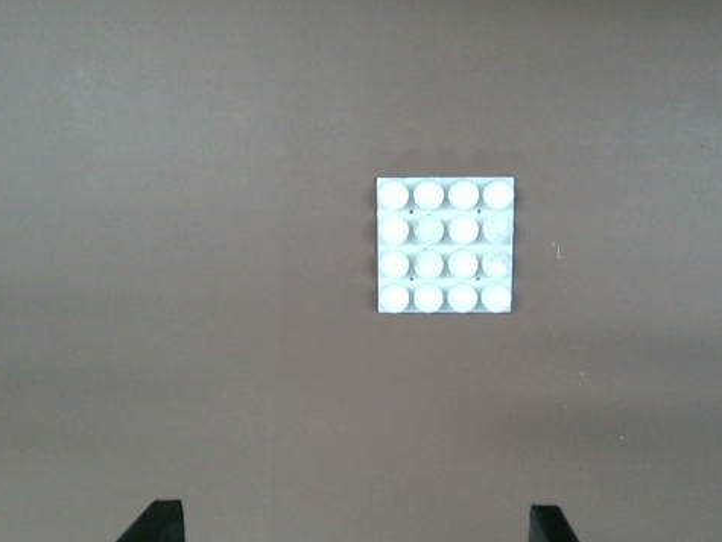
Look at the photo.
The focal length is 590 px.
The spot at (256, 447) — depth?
approximately 23.4 in
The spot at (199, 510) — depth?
approximately 23.9 in
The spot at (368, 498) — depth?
approximately 23.3 in
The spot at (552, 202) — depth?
approximately 21.5 in
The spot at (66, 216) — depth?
approximately 23.1 in
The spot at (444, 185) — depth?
approximately 21.6 in
